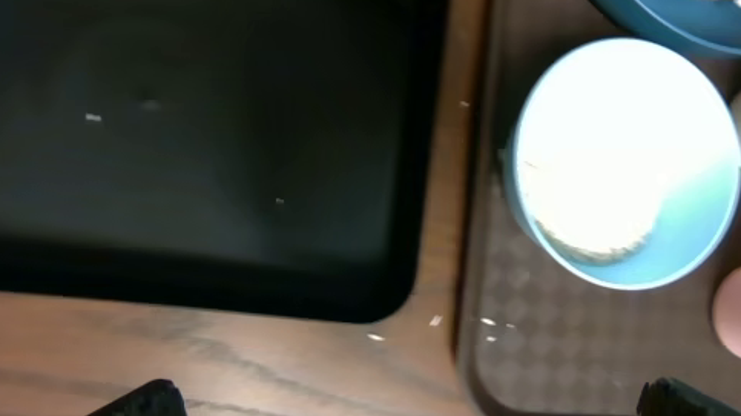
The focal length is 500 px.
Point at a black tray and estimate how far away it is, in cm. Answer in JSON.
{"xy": [177, 97], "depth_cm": 24.2}
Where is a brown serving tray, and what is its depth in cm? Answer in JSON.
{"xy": [565, 341], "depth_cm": 28.1}
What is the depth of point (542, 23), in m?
0.28
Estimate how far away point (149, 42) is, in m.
0.24
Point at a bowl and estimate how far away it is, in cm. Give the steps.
Pixel: (623, 103)
Edge pixels: (522, 112), (731, 216)
Size in pixels = sqrt((731 - 522)^2 + (216 - 112)^2) = 233 px
True size ≈ 11.5 cm
Depth = focal length * true size / size in pixels = 500 * 11.5 / 233 = 24.7 cm
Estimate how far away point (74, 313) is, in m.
0.23
